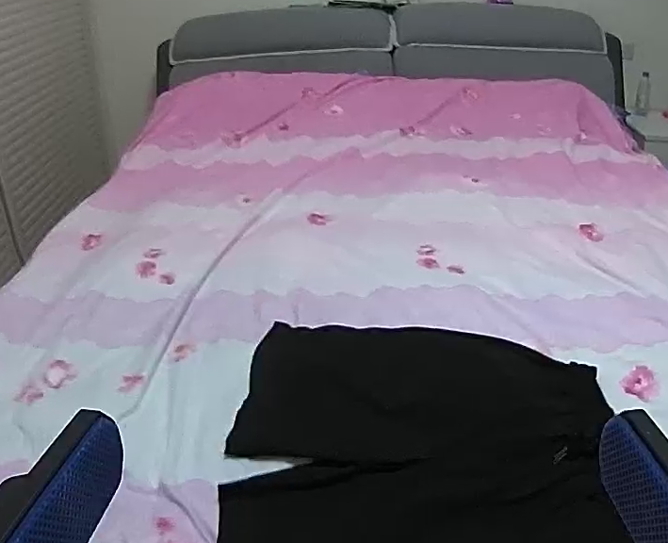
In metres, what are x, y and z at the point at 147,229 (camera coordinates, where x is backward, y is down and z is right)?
(-1.241, -0.090, -0.416)

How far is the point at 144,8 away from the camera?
2331mm

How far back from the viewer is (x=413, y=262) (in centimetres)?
107.0

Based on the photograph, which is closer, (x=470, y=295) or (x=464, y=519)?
(x=464, y=519)

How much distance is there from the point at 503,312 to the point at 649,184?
0.69m

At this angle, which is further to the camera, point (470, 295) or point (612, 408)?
point (470, 295)

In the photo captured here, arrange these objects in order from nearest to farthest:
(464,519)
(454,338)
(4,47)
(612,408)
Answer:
(464,519), (612,408), (454,338), (4,47)

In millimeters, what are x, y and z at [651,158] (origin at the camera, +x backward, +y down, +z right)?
(-1442, -313, 897)

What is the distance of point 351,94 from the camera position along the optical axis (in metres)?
1.82

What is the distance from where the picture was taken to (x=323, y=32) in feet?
7.07

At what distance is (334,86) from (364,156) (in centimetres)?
44.3

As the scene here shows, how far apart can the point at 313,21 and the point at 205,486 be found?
194.2cm

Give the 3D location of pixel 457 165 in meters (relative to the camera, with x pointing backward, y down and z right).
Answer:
(-1.449, -0.272, 0.317)

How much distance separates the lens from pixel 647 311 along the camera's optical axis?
0.90 m

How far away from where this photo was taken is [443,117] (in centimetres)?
171.3

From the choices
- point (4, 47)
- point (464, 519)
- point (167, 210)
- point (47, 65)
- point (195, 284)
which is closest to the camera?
point (464, 519)

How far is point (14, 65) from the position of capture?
1.80m

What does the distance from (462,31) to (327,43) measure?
1.769 feet

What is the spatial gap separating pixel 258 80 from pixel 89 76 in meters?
1.06

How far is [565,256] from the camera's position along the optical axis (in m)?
1.05

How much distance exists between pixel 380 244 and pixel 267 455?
518mm

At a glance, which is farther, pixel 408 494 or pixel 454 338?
pixel 454 338

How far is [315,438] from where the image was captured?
753mm
